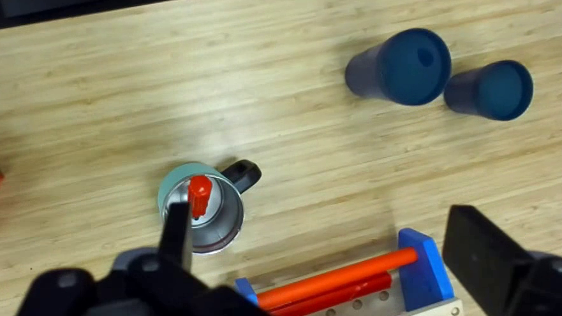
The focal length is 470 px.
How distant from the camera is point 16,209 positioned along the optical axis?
0.529 meters

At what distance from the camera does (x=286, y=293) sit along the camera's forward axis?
1.868 ft

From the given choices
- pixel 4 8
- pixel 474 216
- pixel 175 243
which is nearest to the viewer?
pixel 175 243

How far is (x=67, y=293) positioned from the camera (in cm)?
9.8

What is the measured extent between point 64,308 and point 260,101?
518 mm

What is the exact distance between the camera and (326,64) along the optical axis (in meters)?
0.622

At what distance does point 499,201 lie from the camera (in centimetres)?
71.5

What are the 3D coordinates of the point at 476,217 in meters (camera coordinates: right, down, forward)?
(0.060, 0.018, 0.151)

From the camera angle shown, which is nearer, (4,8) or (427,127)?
(427,127)

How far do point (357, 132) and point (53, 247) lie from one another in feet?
1.365

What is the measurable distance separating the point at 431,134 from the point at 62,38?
49.6 cm

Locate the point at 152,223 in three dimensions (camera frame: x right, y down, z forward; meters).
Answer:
(-0.162, 0.083, 0.576)

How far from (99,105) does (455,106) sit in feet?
1.531

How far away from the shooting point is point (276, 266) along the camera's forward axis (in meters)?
0.629

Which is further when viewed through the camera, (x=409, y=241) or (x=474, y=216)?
(x=409, y=241)

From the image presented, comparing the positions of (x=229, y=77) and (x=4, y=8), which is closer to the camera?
(x=229, y=77)

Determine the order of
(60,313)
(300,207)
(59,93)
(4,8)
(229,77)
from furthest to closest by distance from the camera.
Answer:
(4,8) → (300,207) → (229,77) → (59,93) → (60,313)

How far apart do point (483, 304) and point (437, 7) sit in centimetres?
59.2

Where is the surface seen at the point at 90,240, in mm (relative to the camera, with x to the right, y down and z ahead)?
(-234, 102, 556)

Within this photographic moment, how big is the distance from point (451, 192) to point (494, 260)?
0.582 meters

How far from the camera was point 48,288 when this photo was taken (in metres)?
0.099

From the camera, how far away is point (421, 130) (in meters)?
0.669

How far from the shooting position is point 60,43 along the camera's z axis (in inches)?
20.70
